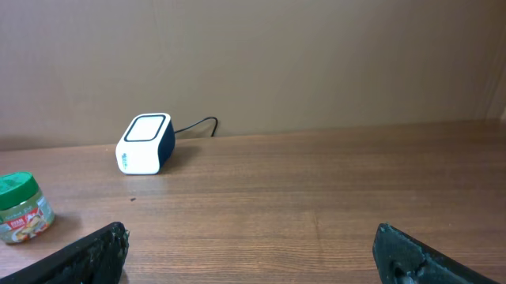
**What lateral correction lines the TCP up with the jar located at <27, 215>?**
Left: 31.5 cm

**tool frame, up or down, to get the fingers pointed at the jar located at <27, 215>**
Down

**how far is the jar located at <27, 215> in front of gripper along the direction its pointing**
About 20.7 cm

